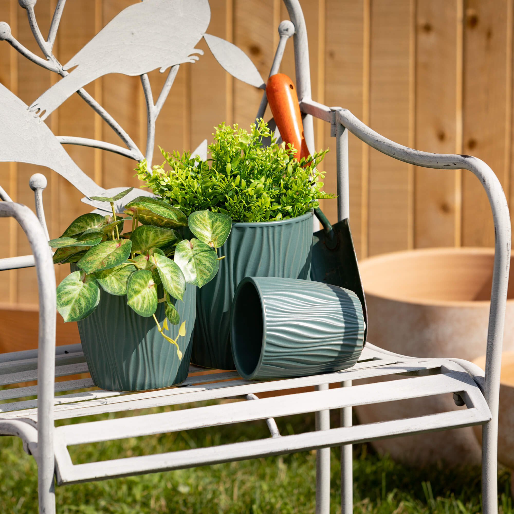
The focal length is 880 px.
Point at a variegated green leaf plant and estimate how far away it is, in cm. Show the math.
Location: (137, 258)
Endpoints: (57, 286), (225, 240)
Span in pixels = √((225 − 57)² + (286 − 240)²) = 174 px
Physical span ≈ 17.5 cm
Depth = focal length × physical span ÷ span in pixels = 880 × 17.5 ÷ 174 = 88.5 cm
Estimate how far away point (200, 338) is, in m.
0.973
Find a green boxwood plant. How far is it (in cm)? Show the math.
Location: (239, 177)
Endpoints: (137, 174), (322, 177)
Span in pixels = √((322 − 137)² + (177 − 174)²) = 185 px
Physical span ≈ 20.3 cm
Depth = focal length × physical span ÷ span in pixels = 880 × 20.3 ÷ 185 = 96.6 cm
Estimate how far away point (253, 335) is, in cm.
97.9
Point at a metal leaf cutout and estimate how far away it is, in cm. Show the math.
Location: (234, 60)
Endpoints: (204, 34), (264, 87)
Span in pixels = √((264 − 204)² + (87 − 34)²) = 80 px
Physical span ≈ 10.9 cm
Depth = focal length × physical span ÷ span in pixels = 880 × 10.9 ÷ 80 = 119.9 cm
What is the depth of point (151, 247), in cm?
89.9
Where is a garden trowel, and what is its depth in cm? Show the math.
Location: (331, 236)
Endpoints: (274, 75), (364, 342)
Span in pixels = √((364 − 274)² + (342 − 75)²) = 282 px
Physical span ≈ 33.5 cm
Depth = focal length × physical span ÷ span in pixels = 880 × 33.5 ÷ 282 = 104.5 cm
